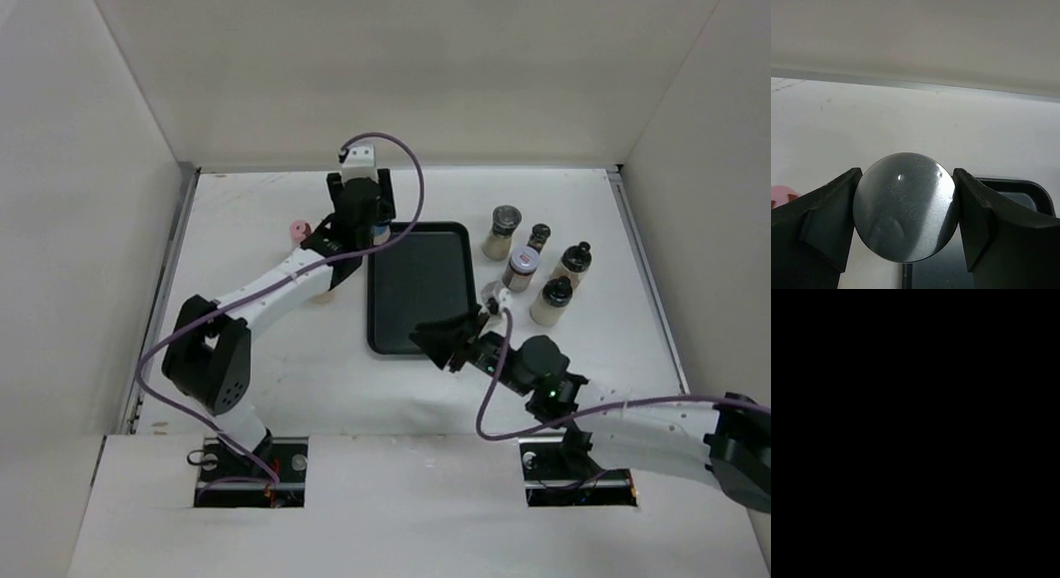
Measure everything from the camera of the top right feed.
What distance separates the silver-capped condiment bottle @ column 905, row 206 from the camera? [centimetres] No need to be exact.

12 centimetres, roughly.

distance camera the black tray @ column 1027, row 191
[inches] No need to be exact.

Maybe 16 inches.

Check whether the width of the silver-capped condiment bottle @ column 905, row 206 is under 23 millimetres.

nope

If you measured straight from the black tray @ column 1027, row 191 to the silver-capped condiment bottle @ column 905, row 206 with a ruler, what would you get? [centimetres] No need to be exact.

34 centimetres

